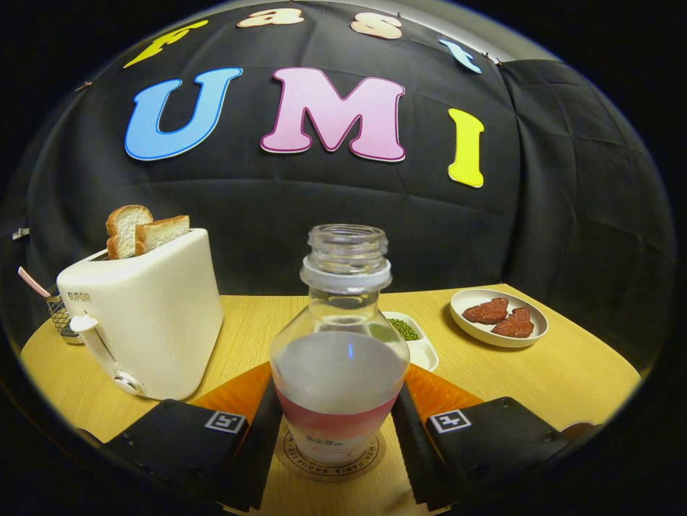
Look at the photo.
the spot at pixel column 358, row 376 range from camera: 8 cm
the spot at pixel column 274, row 198 z distance from camera: 49 cm
the spot at pixel column 265, row 316-to-spot at pixel column 416, row 296 depth gap: 12 cm
the spot at pixel column 406, row 201 range from camera: 59 cm
